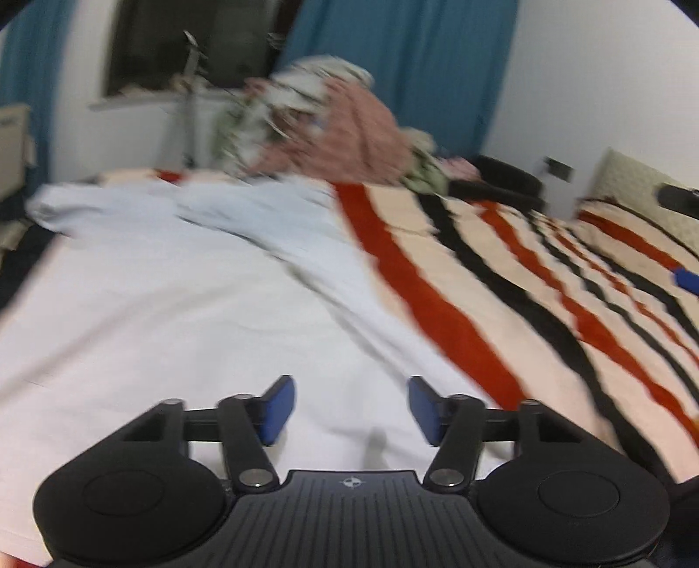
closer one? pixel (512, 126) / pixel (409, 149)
Pixel (409, 149).
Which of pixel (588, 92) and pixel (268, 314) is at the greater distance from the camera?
Pixel (588, 92).
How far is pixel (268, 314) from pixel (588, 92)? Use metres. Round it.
1.9 m.
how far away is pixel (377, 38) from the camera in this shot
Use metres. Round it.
1.3 m.
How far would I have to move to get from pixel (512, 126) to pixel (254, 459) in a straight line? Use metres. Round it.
2.3 m.
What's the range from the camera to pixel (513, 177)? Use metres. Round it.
1.6 m.
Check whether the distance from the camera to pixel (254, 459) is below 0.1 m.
Yes.
